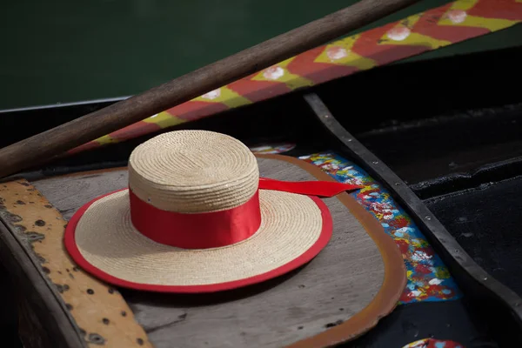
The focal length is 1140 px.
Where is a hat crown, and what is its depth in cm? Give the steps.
Pixel: (193, 172)
Edges: (129, 170), (257, 174)
Span in pixels = √((257 − 129)² + (174 − 170)²) = 128 px
Actual span ≈ 16.9 cm
Depth = focal length × actual span / span in pixels = 1140 × 16.9 / 128 = 150.5 cm
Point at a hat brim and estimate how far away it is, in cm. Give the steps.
Pixel: (197, 267)
Edges: (70, 251), (331, 236)
Span in pixels = √((331 − 70)² + (251 − 236)²) = 261 px
Actual span ≈ 34.5 cm
Depth = focal length × actual span / span in pixels = 1140 × 34.5 / 261 = 150.7 cm
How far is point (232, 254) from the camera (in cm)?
150.1
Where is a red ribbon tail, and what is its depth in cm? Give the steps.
Pixel: (307, 187)
Edges: (259, 184), (361, 188)
Span in pixels = √((361 − 259)² + (188 − 184)²) = 102 px
Actual span ≈ 15.0 cm
Depth = focal length × actual span / span in pixels = 1140 × 15.0 / 102 = 167.6 cm
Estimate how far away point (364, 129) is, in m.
2.164
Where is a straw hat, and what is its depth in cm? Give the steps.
Pixel: (195, 219)
Edges: (67, 227), (328, 214)
Span in pixels = √((328 − 67)² + (227 − 214)²) = 261 px
Actual span ≈ 34.4 cm
Depth = focal length × actual span / span in pixels = 1140 × 34.4 / 261 = 150.3 cm
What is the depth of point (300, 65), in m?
2.050
